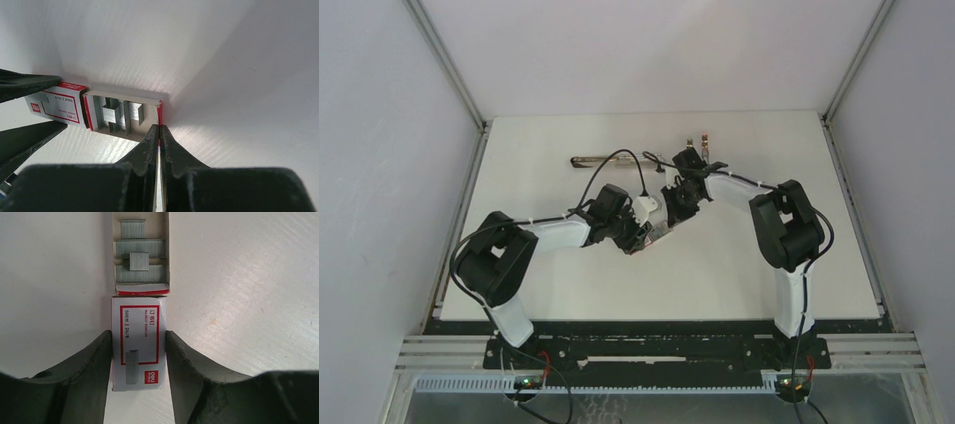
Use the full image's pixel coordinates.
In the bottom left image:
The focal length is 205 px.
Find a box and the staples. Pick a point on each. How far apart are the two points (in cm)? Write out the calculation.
Box: at (139, 315), depth ≈ 13.7 cm
Staples: at (140, 248), depth ≈ 14.5 cm
Difference across the image ≈ 4.8 cm
Depth difference = 14.5 − 13.7 = 0.8 cm
Straight-line distance = √(difference across the image² + depth difference²) = √(4.8² + 0.8²) = 4.9 cm
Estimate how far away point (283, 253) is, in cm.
15.5
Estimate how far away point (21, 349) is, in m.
0.15
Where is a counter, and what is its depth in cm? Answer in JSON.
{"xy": [247, 291], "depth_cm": 15.7}
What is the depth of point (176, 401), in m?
0.10
